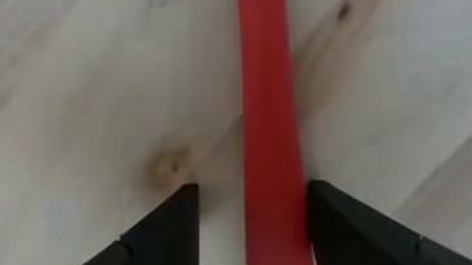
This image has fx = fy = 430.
### What lateral offset do the fingertips have to make up to be aligned with the red spoon?
Right by 0.7 cm

### in the cam frame, jaws up or down toward the red spoon
Down

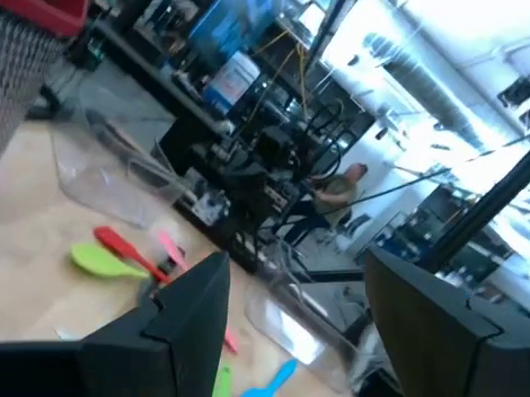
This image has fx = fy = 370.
### What lateral offset do the fingertips have to make up to be aligned with the yellow spatula?
Left by 19.6 cm

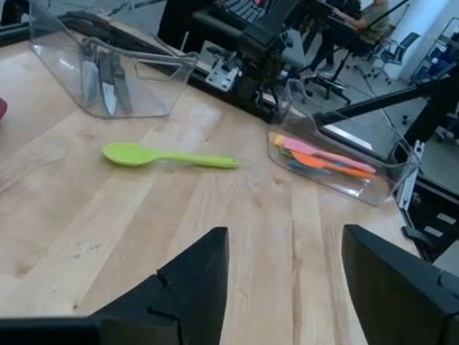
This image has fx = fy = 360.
### What lateral offset do the fingertips have to make up to be aligned with the green spatula?
Left by 16.1 cm

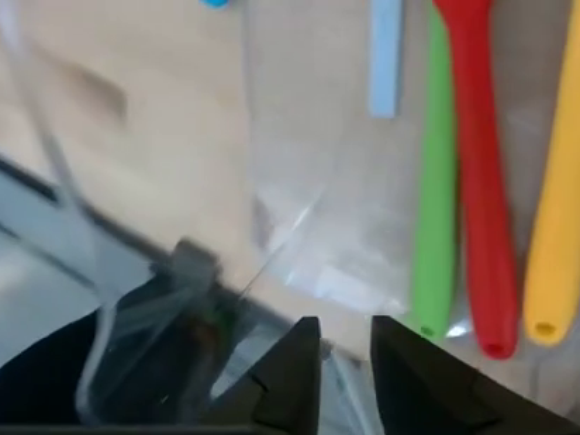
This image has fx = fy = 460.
### What lateral offset do the fingertips have to make up to be aligned with the green spoon?
Right by 4.2 cm

